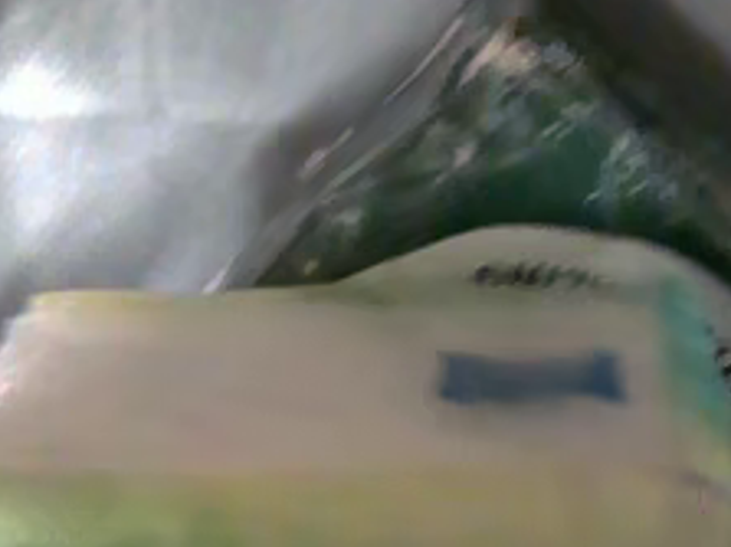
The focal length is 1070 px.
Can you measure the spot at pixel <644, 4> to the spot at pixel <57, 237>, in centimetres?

Best guess: 6.4 cm.

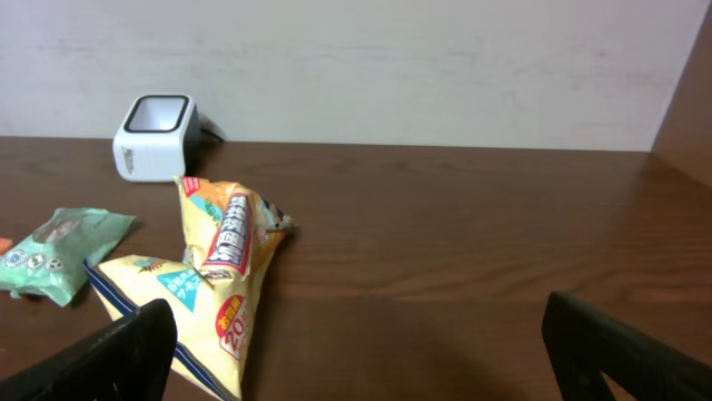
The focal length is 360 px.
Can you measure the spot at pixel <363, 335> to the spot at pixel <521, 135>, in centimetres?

Best guess: 46.5 cm.

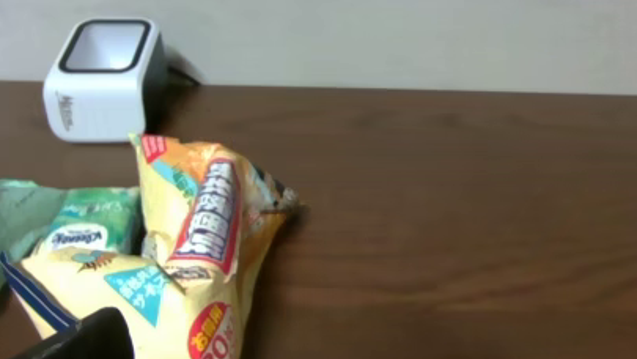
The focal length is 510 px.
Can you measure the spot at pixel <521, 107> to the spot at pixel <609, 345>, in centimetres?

Best guess: 32.1 cm.

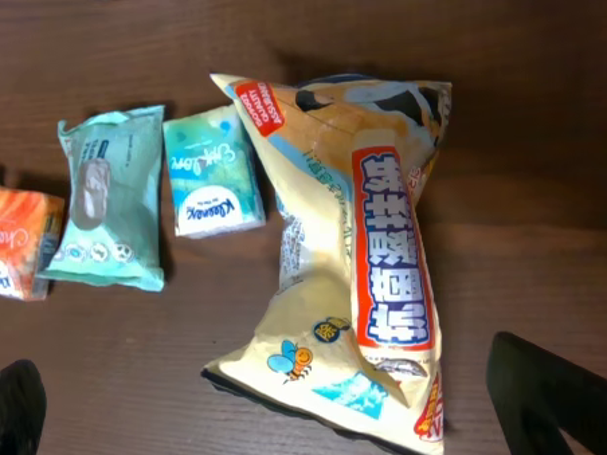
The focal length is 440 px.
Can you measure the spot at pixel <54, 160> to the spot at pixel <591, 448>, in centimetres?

Best guess: 33.8 cm.

